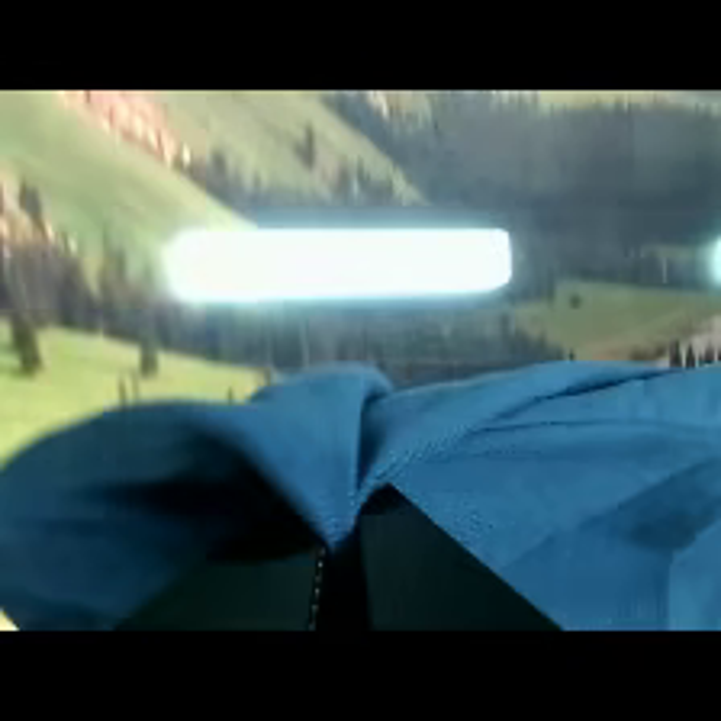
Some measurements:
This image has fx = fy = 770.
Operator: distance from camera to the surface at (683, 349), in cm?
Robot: 34.1 cm
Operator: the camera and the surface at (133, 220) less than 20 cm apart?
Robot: no
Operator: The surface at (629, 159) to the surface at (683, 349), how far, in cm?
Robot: 8.6 cm
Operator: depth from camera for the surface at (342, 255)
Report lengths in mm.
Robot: 288 mm
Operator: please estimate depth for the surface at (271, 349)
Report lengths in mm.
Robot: 279 mm
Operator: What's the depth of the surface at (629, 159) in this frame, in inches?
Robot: 13.0 in
